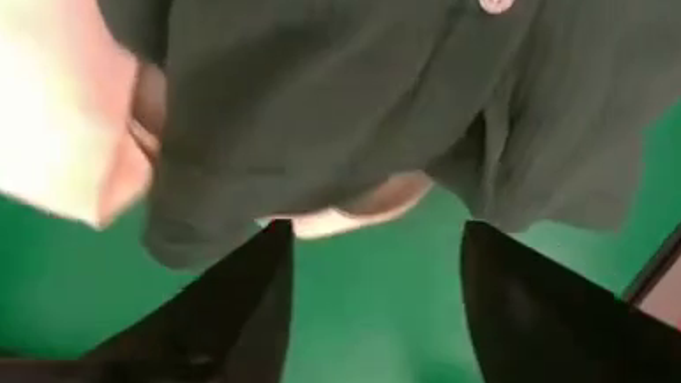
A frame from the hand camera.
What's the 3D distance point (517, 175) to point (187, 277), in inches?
about 6.1 inches

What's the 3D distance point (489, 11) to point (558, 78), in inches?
about 1.4 inches

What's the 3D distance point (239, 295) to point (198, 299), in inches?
about 0.2 inches

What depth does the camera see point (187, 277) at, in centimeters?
about 26.8 centimeters

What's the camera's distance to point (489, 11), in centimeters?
about 16.9 centimeters

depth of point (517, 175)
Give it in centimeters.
about 20.0 centimeters

